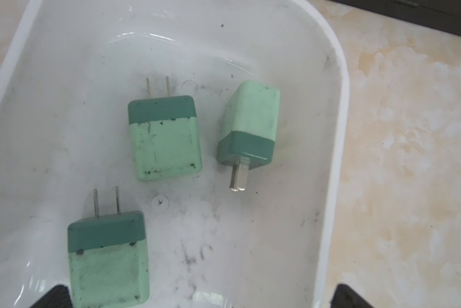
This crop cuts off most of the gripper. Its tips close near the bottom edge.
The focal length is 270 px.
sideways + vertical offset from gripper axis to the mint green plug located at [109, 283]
5.0 centimeters left; 3.4 centimeters down

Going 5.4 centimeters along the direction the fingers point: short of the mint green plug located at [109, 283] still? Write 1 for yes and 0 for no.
0

